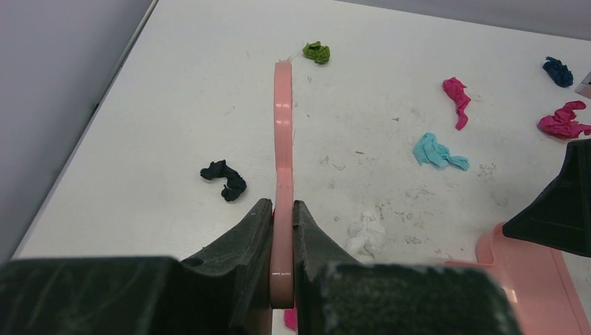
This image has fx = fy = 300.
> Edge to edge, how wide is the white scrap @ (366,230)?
45 mm
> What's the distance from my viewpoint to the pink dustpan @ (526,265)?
384 mm
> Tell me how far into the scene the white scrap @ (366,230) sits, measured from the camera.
374 mm
